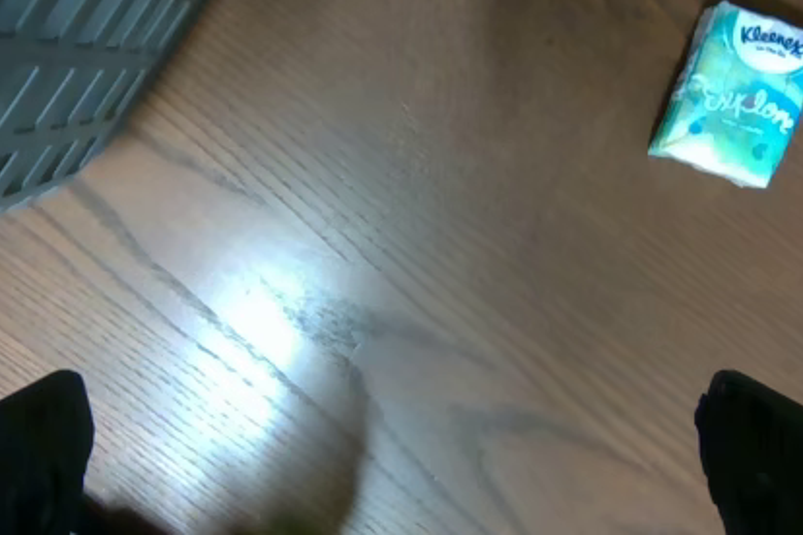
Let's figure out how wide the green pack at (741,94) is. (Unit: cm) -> Roughly 5.6 cm.
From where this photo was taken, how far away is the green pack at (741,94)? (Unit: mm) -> About 282 mm from the camera.
